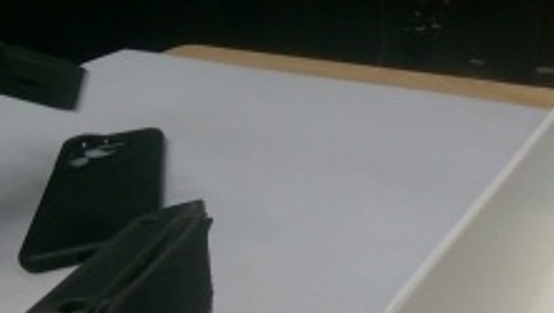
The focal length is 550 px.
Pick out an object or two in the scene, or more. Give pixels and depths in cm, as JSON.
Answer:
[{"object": "black case", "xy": [94, 196], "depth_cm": 37.5}]

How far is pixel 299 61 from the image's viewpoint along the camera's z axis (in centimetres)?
67.1

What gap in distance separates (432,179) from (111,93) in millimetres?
364

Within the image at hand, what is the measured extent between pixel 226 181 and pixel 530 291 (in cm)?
22.2

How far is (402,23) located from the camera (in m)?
1.663

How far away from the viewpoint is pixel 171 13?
1.631 m

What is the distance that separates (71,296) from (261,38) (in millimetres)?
1671

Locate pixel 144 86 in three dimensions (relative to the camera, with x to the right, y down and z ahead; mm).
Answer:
(-133, -71, 598)

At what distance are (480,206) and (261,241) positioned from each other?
18.3 cm

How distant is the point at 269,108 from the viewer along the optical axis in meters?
0.499

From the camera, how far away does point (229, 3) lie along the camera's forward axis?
65.47 inches

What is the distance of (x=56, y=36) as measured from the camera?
134.3 cm

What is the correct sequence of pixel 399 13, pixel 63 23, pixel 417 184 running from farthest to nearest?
pixel 399 13 → pixel 63 23 → pixel 417 184

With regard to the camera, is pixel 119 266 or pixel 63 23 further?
pixel 63 23

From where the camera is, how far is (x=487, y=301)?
0.177 m

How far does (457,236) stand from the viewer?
0.142m

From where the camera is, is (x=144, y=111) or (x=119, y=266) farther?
(x=144, y=111)

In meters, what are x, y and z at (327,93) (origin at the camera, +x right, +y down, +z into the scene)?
(0.048, -0.058, 0.515)
